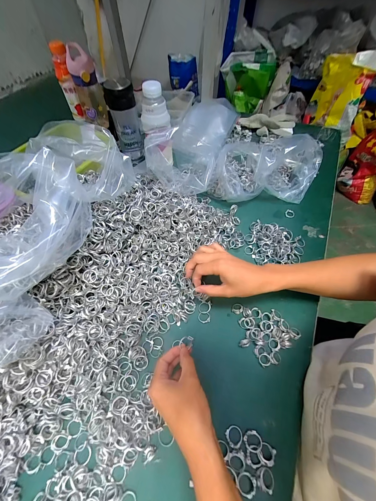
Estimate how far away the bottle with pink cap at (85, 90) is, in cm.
63.1
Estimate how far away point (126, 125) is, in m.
0.522
